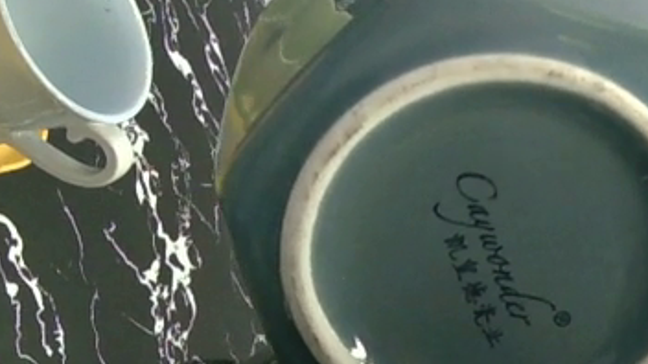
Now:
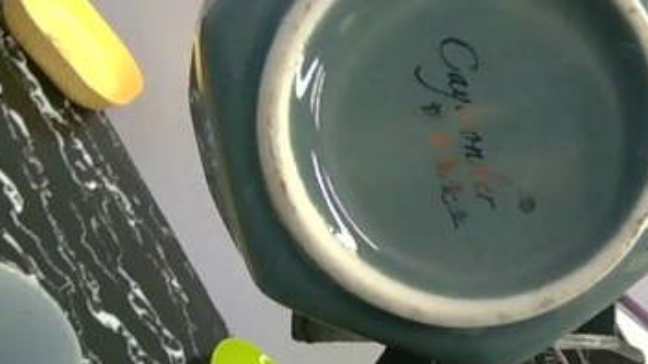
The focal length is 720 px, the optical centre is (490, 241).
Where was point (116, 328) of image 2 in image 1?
[187, 74]
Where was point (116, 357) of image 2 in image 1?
[180, 103]
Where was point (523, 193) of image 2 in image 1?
moved
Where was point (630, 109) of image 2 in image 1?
moved
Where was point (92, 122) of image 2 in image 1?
out of view
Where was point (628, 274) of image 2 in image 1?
moved
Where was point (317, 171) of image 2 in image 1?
moved
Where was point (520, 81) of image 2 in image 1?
moved
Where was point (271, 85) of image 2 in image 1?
moved
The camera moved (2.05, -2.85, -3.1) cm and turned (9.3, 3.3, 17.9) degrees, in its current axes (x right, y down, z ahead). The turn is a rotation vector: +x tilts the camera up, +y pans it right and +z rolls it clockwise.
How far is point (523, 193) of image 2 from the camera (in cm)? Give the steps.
Same point in image 1: it moved, so can't triangulate
Depth by eye ≈ 8.7 cm
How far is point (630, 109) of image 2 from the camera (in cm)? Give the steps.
Same point in image 1: it moved, so can't triangulate
Depth by eye ≈ 8.4 cm
